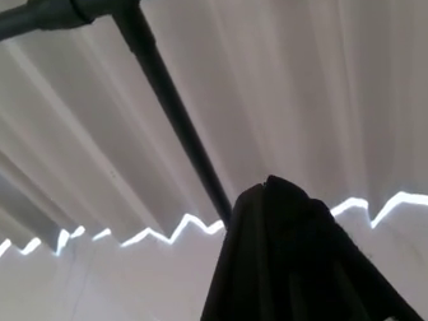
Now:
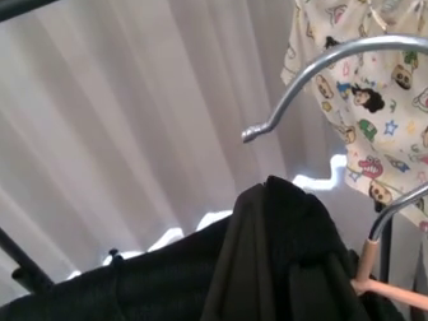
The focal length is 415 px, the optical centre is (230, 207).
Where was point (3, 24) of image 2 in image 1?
out of view
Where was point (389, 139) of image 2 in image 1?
out of view
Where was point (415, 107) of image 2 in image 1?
out of view
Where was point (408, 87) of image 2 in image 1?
out of view
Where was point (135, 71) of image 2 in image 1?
[392, 8]
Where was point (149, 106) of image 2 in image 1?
[391, 54]
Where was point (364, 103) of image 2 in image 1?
out of view
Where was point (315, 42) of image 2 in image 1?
out of view
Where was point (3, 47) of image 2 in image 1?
out of view
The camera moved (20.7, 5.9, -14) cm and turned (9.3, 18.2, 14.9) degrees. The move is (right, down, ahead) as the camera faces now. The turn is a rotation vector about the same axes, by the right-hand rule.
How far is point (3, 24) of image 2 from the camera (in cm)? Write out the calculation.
Same point in image 1: out of view, so can't triangulate
Estimated depth ≈ 93.0 cm
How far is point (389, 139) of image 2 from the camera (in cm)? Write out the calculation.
Same point in image 1: out of view, so can't triangulate
Estimated depth ≈ 72.4 cm
